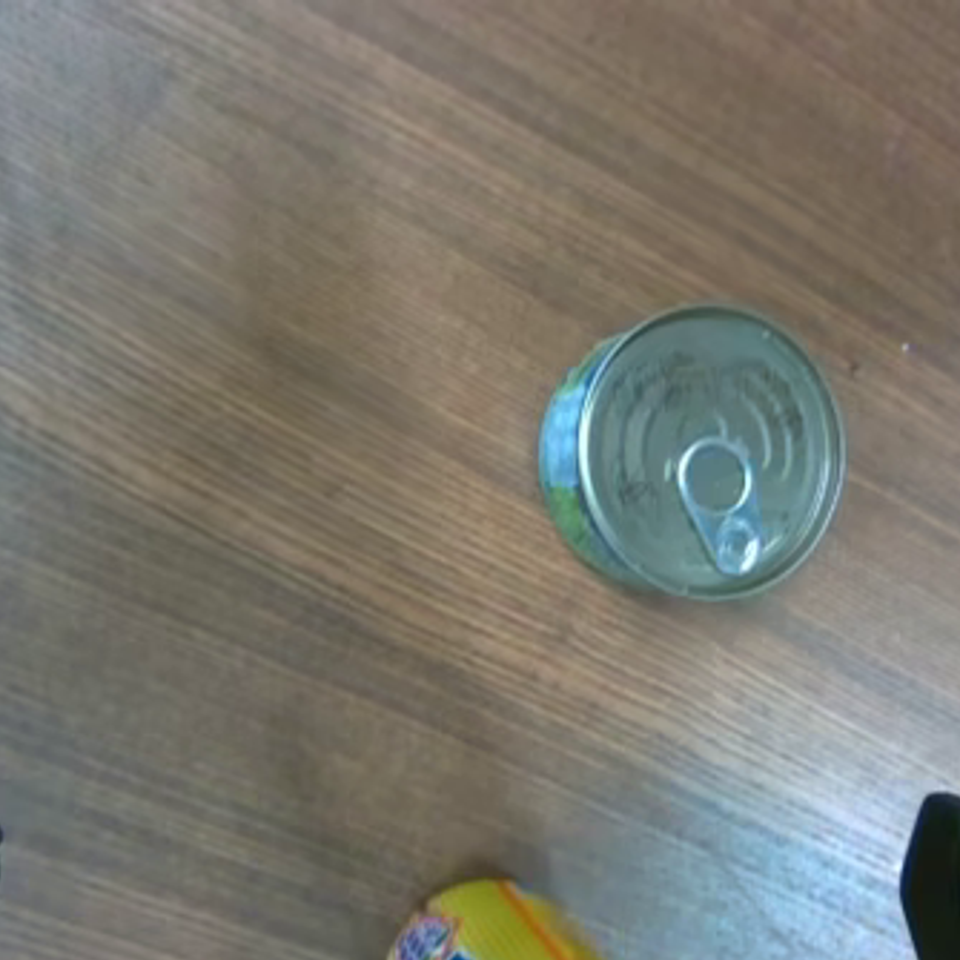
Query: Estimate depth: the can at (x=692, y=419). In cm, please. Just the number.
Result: 23.8
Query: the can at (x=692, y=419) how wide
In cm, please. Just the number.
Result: 8.0
